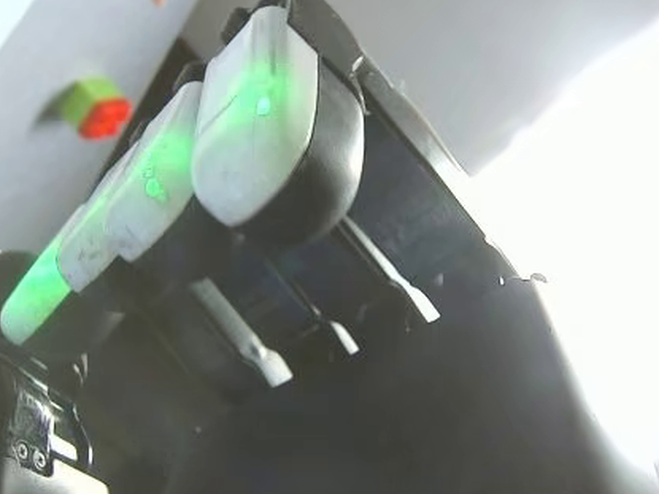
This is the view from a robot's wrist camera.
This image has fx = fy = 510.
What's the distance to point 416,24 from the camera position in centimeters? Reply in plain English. Approximately 49.0 cm.
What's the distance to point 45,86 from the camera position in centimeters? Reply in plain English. Approximately 32.8 cm.
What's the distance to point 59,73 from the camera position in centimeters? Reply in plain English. Approximately 33.2 cm.
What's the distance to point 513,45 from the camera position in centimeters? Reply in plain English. Approximately 49.0 cm.
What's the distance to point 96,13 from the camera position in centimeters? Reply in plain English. Approximately 31.1 cm.
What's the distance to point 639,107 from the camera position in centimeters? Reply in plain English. Approximately 49.3 cm.
